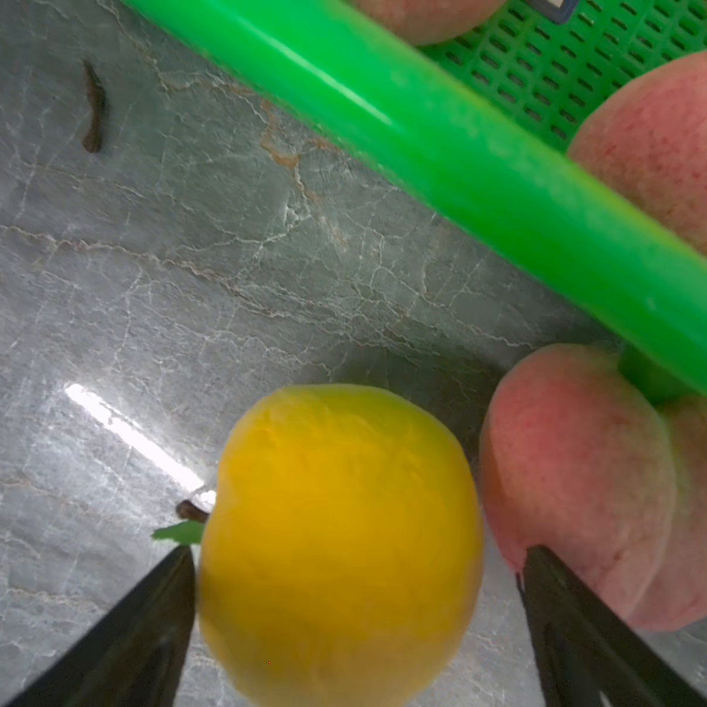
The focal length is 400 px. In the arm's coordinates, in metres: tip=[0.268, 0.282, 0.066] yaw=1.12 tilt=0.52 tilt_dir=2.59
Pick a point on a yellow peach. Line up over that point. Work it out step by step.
Yellow peach: pixel (339, 538)
Spot straight below the gripper: (356, 572)
Error right in the image ≈ -0.004 m
Error up in the image ≈ 0.011 m
Image right, in the arm's axes = (cos(yaw), sin(yaw)) = (cos(1.12), sin(1.12)) = (0.436, 0.900)
Image up, in the arm's axes = (-sin(yaw), cos(yaw)) = (-0.900, 0.436)
Move = error right · image right + error up · image up = -0.004 · (0.436, 0.900) + 0.011 · (-0.900, 0.436) = (-0.012, 0.001) m
Target = tip + move = (0.268, 0.282) + (-0.012, 0.001) = (0.256, 0.283) m
Distance to move = √((-0.012)² + 0.001²) = 0.012 m
Lined up before the move (within 0.02 m)? 0.012 < 0.02, so yes
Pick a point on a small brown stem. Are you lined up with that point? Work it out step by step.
Small brown stem: pixel (97, 109)
Spot straight below the gripper: (356, 572)
Error right in the image ≈ -0.094 m
Error up in the image ≈ 0.132 m
Image right, in the arm's axes = (cos(yaw), sin(yaw)) = (cos(1.12), sin(1.12)) = (0.436, 0.900)
Image up, in the arm's axes = (-sin(yaw), cos(yaw)) = (-0.900, 0.436)
Move = error right · image right + error up · image up = -0.094 · (0.436, 0.900) + 0.132 · (-0.900, 0.436) = (-0.160, -0.027) m
Target = tip + move = (0.268, 0.282) + (-0.160, -0.027) = (0.108, 0.255) m
Distance to move = √((-0.160)² + (-0.027)²) = 0.162 m
Lined up (within 0.02 m)? 0.162 ≥ 0.02, so no
